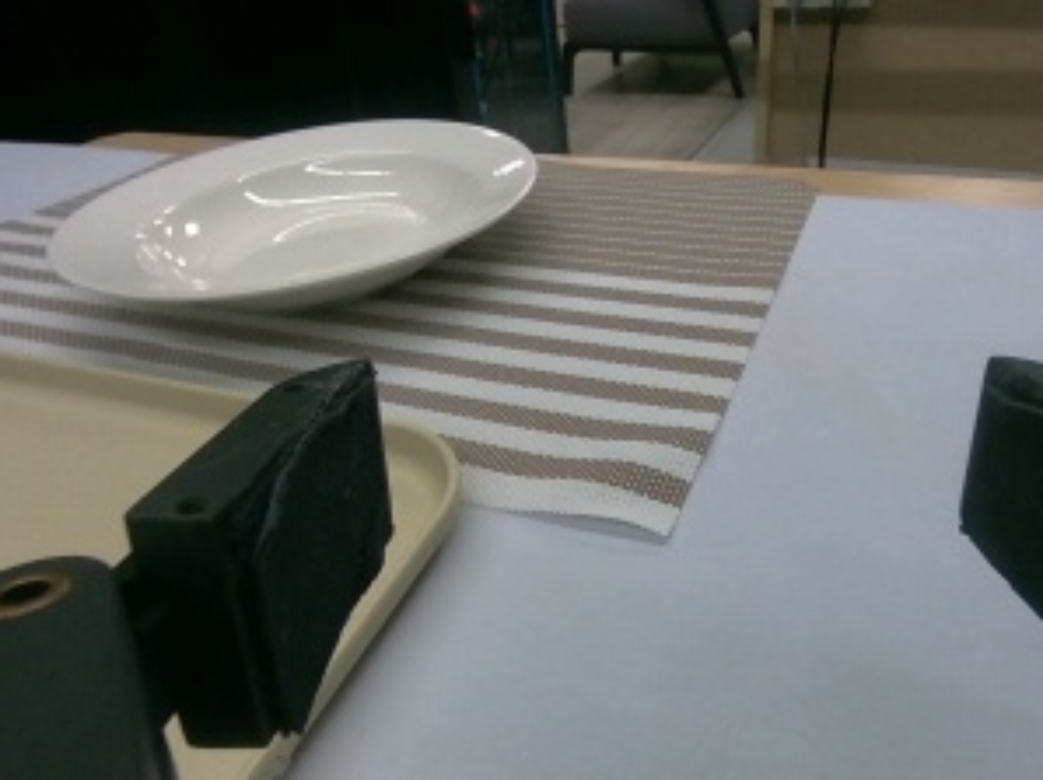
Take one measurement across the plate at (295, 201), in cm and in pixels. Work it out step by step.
True size ≈ 20.2 cm
Edges: (49, 268), (536, 171)
Size in pixels = sqrt((536 - 49)^2 + (268 - 171)^2) = 497 px
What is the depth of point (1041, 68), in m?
1.263
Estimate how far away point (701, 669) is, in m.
0.174
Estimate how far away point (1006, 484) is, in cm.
9.4
